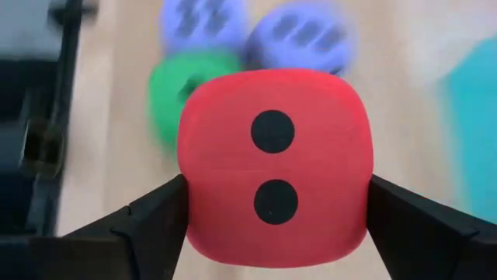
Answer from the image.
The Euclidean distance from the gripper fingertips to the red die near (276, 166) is 0.8 in.
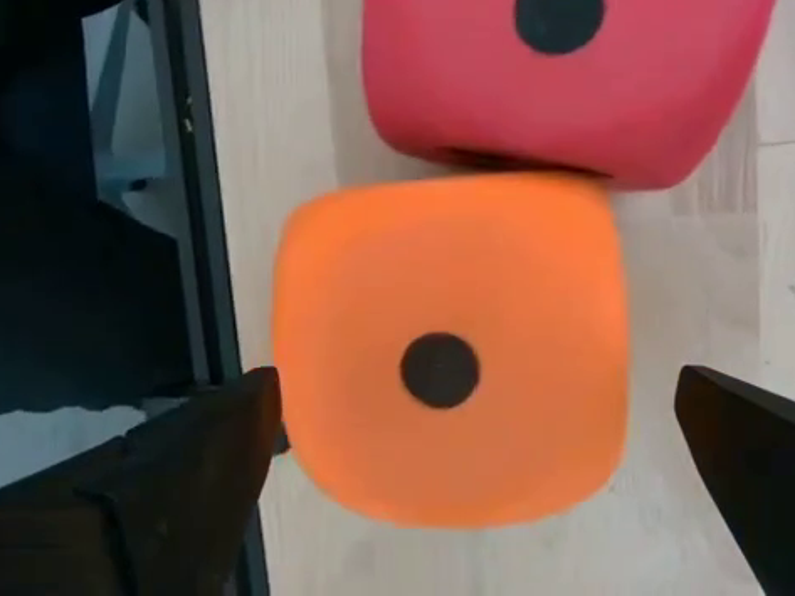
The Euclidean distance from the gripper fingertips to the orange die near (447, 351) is 0.4 in.
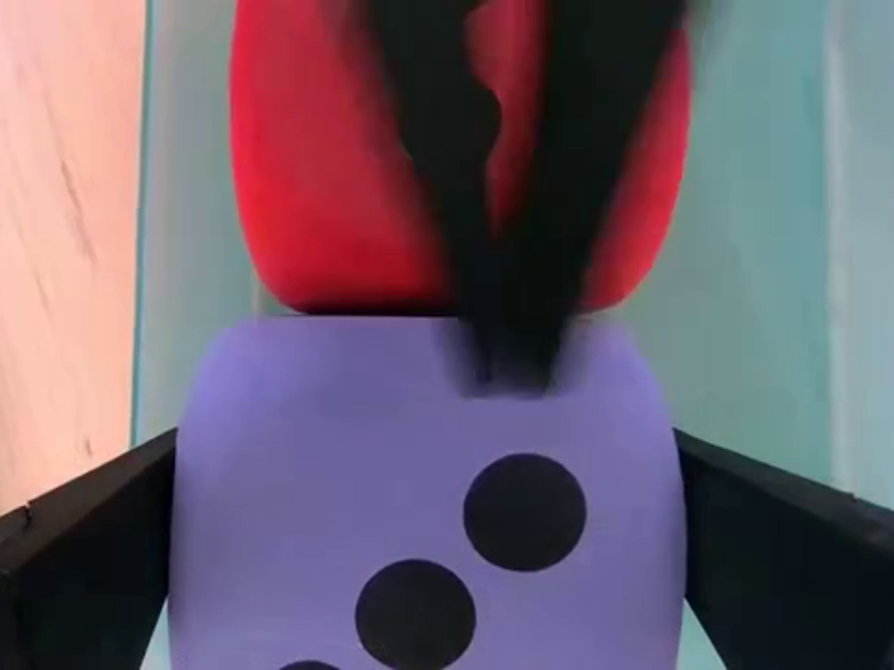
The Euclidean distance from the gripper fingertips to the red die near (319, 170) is 2.1 in.
